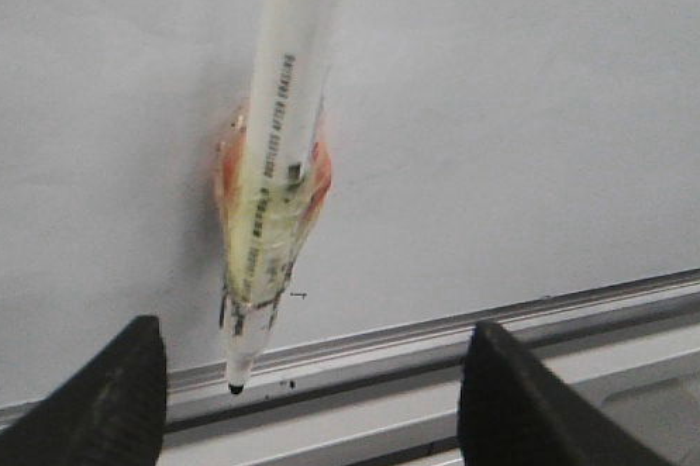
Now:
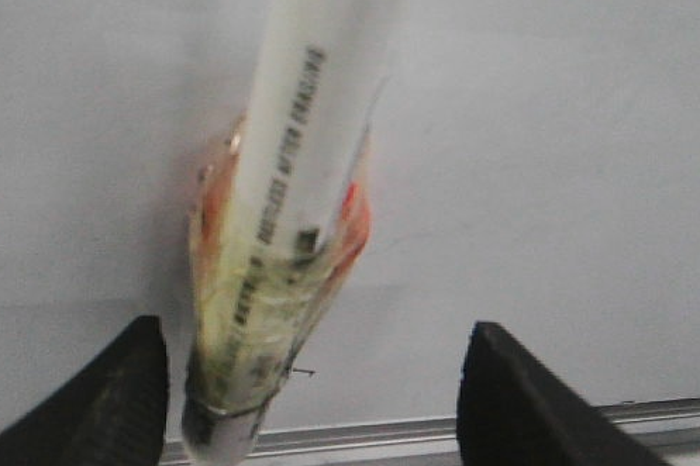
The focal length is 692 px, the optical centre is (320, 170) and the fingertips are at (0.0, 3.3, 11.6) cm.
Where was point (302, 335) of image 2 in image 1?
[296, 248]
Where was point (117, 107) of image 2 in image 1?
[160, 110]
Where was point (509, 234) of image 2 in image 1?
[429, 170]
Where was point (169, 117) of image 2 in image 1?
[193, 113]
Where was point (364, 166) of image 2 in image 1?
[323, 128]
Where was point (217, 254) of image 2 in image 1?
[237, 192]
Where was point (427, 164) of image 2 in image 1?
[365, 123]
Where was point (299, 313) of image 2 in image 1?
[294, 225]
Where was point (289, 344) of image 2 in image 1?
[288, 251]
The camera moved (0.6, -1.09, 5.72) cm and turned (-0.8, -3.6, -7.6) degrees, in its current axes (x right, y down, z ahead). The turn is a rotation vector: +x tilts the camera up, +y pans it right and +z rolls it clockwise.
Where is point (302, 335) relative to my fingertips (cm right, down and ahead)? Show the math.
Match in image 1: (296, 248)
Lens distortion: small
Corrected for the turn = (296, 248) rotated by (0.8, 3.6, 7.6) degrees = (330, 237)
Parallax in y = 237 - 335 = -98 px
Pixels from centre = 237 - 170 = 67 px
Depth = (focal length * move down - pixels from centre * move ahead) / parallax = (692 * (-1.09) - 67 * 5.72) / (-98) = (-754.28 - 383.24) / (-98) = -1137.52 / (-98) = 11.6 cm
Right of the camera = (x - centre x) * depth / focal length = (302 - 320) * 11.6 / 692 = -0.3 cm
Down from the camera = (y - centre y) * depth / focal length = (335 - 170) * 11.6 / 692 = 2.8 cm
Offset = (right, down, depth) - fingertips = (-0.3, 2.8, 11.6) - (0.0, 3.3, 11.6) = (-0.3, -0.5, 0.0) cm
Between the fingers? yes
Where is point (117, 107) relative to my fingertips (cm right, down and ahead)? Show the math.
Match in image 1: (160, 110)
Lens distortion: small
Corrected for the turn = (160, 110) rotated by (0.8, 3.6, 7.6) degrees = (215, 83)
Parallax in x = 215 - 117 = 98 px
Pixels from centre = 215 - 320 = -105 px
Depth = (focal length * move right - pixels from centre * move ahead) / parallax = (692 * 0.6 - (-105) * 5.72) / 98 = (415.2 - (-600.6)) / 98 = 1015.8 / 98 = 10.4 cm
Right of the camera = (x - centre x) * depth / focal length = (117 - 320) * 10.4 / 692 = -3.1 cm
Down from the camera = (y - centre y) * depth / focal length = (107 - 170) * 10.4 / 692 = -0.9 cm
Offset = (right, down, depth) - fingertips = (-3.1, -0.9, 10.4) - (0.0, 3.3, 11.6) = (-3.1, -4.2, -1.2) cm
Between the fingers? no
